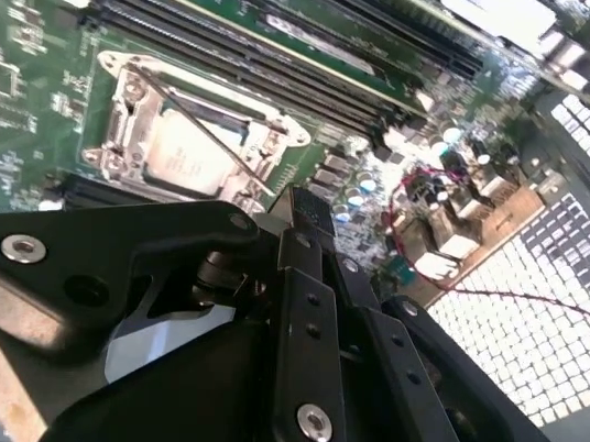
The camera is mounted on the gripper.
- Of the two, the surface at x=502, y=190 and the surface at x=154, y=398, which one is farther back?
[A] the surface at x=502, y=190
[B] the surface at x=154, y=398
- A
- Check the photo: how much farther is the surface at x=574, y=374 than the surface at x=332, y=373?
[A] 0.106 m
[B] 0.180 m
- A
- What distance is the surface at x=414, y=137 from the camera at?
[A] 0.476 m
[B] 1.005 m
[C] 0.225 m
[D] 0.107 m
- C
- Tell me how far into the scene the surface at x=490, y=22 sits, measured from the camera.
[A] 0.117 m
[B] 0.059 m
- A
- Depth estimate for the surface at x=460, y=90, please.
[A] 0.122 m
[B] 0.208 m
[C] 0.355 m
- B
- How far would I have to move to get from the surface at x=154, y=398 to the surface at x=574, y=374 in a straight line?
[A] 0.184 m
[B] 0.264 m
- A
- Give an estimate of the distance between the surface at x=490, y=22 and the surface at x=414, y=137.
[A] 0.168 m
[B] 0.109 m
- B
